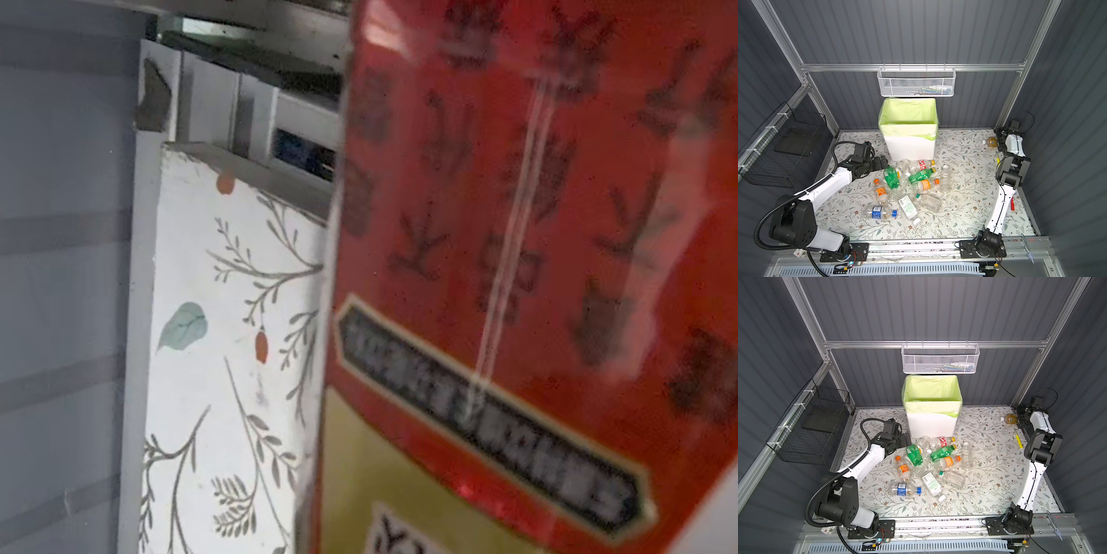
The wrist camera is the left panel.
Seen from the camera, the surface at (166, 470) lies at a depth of 0.225 m.
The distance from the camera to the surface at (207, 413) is 0.204 m.
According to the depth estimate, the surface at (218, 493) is 0.208 m from the camera.
